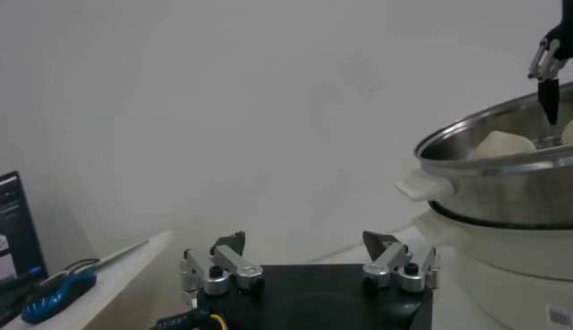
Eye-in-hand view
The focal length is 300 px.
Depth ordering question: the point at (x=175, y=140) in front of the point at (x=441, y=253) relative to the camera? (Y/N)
N

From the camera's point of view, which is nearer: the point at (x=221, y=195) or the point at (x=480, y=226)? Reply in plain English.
Closer: the point at (x=480, y=226)

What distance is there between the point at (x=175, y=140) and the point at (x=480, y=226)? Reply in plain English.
Looks like 23.8 inches.

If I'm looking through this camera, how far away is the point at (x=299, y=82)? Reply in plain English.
Close to 25.4 inches.

